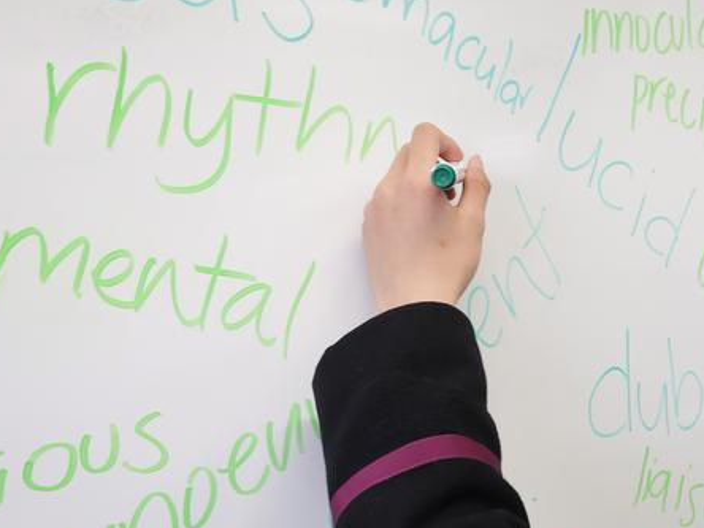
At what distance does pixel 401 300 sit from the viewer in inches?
24.6

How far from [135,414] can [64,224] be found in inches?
4.5

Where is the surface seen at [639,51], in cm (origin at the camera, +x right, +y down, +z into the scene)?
(25, -18, 85)

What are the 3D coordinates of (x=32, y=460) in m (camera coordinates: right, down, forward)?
(-0.17, 0.11, 0.57)

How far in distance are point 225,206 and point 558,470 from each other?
36cm

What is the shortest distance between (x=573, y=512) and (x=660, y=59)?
0.40 metres

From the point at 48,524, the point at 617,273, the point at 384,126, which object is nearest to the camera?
the point at 48,524

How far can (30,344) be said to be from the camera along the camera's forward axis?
0.57 meters

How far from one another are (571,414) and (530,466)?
0.20 ft

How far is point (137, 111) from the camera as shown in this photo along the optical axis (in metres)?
0.60

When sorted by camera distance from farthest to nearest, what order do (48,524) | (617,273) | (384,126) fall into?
(617,273), (384,126), (48,524)

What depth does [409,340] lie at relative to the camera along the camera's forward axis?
1.84ft

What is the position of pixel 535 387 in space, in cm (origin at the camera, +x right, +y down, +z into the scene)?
(15, 10, 78)

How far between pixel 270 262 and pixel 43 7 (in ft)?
0.63

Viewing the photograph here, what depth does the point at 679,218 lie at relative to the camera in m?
0.88

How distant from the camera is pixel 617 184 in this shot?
2.73 ft

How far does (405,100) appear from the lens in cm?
71

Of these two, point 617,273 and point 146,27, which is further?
point 617,273

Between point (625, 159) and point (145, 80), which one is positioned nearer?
point (145, 80)

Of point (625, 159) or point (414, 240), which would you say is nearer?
point (414, 240)

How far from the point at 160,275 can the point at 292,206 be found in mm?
99

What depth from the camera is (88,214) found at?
1.92 feet

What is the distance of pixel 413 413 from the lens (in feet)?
1.69
